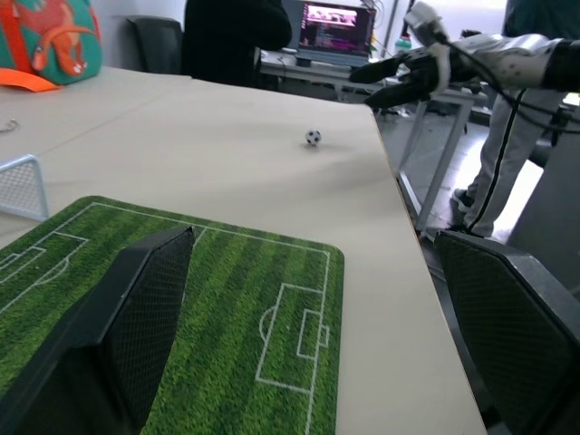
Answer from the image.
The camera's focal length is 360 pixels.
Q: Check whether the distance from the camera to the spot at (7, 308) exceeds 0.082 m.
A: yes
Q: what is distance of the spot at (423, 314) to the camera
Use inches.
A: It's about 9.9 in away.
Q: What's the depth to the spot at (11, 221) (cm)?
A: Around 27.8 cm.
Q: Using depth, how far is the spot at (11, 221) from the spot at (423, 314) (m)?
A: Around 0.322 m, point to point.
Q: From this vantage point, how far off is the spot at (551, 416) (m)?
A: 0.061 m.
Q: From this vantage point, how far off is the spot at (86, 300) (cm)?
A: The depth is 6.3 cm.
